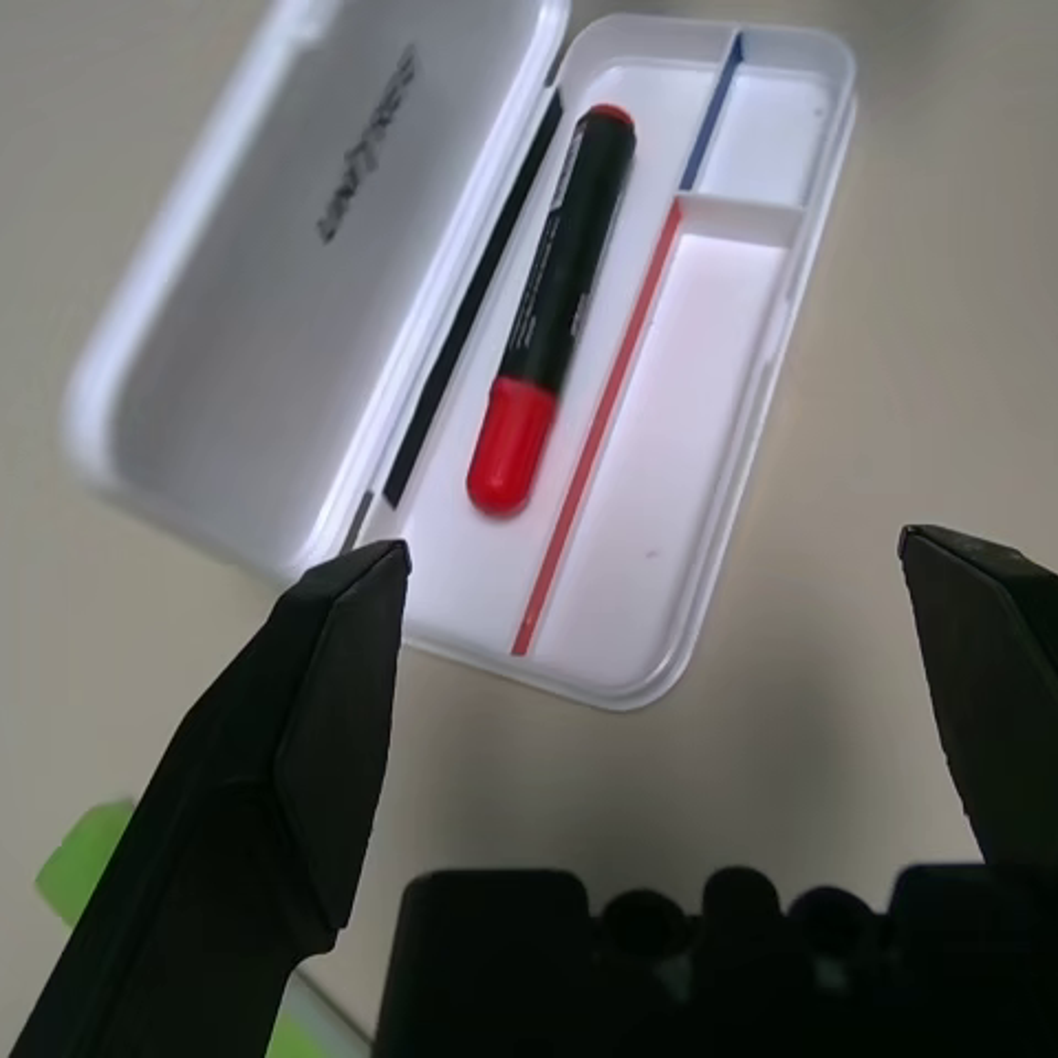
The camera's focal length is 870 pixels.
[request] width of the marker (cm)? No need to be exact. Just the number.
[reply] 2
